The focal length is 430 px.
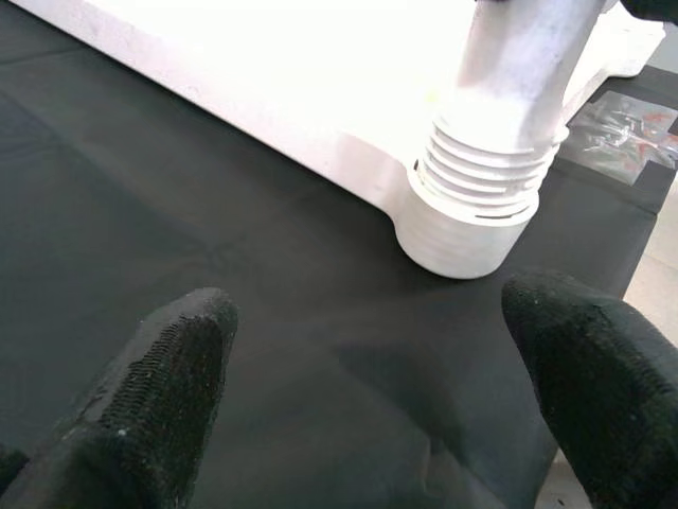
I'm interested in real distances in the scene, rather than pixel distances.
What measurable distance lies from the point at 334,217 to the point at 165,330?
16.0cm

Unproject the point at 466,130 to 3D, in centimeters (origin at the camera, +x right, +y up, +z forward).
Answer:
(4.7, 4.7, 16.5)

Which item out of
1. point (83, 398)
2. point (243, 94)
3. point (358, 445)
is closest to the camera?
point (83, 398)

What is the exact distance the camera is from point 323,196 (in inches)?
9.50

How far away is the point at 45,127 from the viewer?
0.265m

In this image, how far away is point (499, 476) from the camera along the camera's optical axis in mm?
143

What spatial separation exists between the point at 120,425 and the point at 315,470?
9.5cm

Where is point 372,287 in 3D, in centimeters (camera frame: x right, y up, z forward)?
(1.3, -1.6, 19.6)

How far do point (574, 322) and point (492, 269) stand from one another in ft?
0.431

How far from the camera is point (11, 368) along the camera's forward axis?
154 mm

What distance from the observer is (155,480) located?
0.199 ft

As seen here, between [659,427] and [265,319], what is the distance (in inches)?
5.64

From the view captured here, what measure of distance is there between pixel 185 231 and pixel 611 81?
0.410m

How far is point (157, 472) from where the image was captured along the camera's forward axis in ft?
0.200

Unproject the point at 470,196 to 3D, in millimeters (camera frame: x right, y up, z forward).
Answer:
(52, 23, 177)

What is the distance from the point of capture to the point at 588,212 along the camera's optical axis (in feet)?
0.835

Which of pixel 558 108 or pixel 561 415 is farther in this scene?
pixel 558 108

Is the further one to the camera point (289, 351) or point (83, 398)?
point (289, 351)

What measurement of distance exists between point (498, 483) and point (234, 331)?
104 mm

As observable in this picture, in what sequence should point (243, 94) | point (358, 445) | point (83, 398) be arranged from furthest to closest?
point (243, 94) → point (358, 445) → point (83, 398)

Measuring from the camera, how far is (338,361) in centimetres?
16.9

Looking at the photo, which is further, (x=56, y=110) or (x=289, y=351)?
(x=56, y=110)

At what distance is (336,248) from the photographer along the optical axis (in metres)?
0.213
